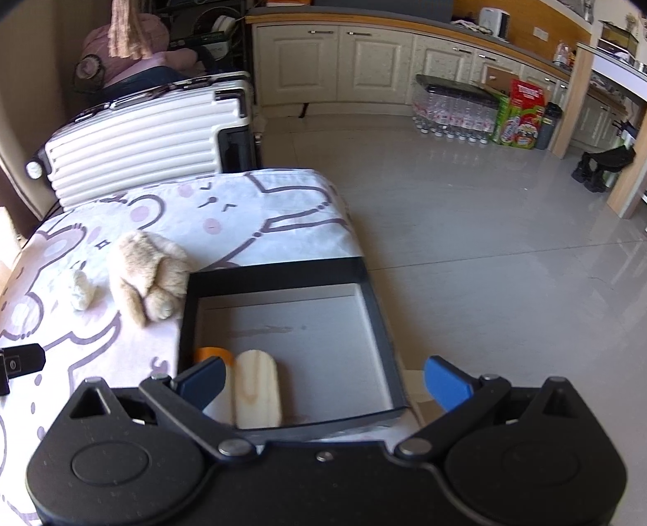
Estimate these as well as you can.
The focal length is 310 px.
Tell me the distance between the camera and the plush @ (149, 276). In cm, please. 33.1 centimeters.
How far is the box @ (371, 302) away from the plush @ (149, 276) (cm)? 26.3 centimeters.
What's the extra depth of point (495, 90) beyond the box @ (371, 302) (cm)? 86.1 centimeters.
